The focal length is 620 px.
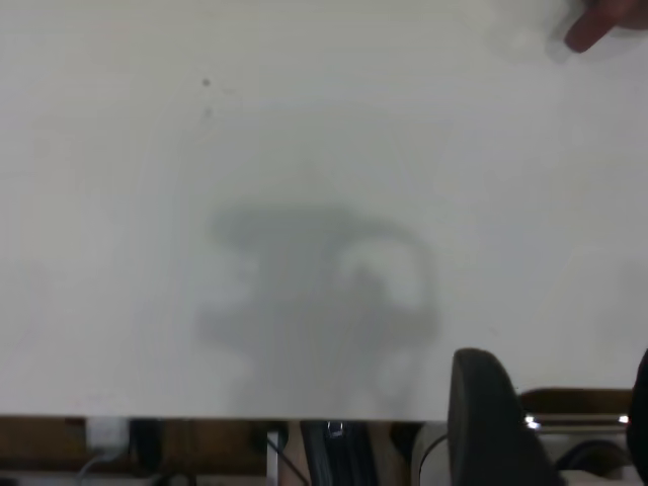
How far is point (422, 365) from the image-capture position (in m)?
0.44

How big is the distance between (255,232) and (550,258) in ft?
0.68

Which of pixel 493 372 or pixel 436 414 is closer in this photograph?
pixel 493 372

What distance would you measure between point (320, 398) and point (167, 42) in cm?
27.3

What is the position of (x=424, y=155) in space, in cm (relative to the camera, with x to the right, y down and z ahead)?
(6.5, -6.6, 43.3)

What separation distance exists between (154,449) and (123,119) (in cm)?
91.6

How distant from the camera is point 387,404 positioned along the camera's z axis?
43.9cm

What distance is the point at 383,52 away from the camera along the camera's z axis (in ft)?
1.42

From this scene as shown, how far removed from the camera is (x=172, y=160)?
0.44 m

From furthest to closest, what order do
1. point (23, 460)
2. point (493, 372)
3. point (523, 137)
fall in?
point (23, 460) → point (523, 137) → point (493, 372)

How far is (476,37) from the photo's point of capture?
430 millimetres

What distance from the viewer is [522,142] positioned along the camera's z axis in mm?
430

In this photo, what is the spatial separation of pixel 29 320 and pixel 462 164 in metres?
0.33

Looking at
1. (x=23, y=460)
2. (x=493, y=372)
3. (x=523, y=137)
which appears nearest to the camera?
(x=493, y=372)

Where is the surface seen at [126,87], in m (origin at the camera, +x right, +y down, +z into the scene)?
(-0.144, -0.115, 0.439)

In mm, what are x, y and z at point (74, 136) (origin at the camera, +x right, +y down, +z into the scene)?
(-181, -81, 441)

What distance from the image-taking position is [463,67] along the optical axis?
0.43 metres

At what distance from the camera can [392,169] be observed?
17.07 inches

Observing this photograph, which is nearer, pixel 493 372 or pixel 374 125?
pixel 493 372

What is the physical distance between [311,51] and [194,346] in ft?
0.73

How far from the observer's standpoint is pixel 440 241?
0.43 meters

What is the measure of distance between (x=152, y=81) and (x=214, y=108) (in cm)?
4.7
